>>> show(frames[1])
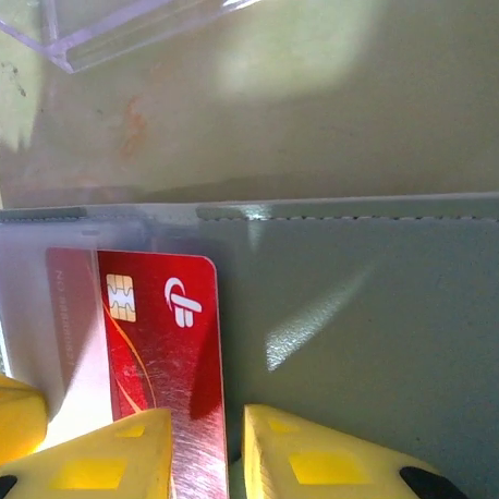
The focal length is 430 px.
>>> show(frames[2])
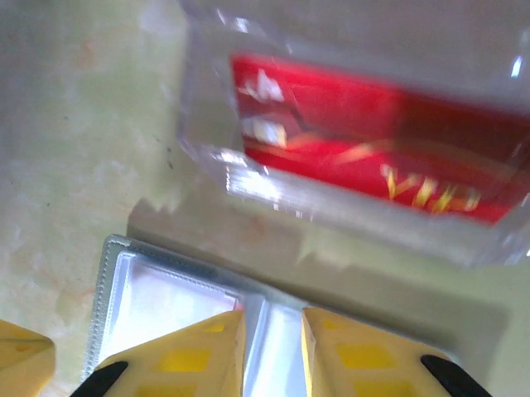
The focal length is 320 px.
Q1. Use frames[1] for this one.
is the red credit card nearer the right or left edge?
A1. left

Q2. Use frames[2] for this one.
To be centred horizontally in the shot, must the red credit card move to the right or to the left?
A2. left

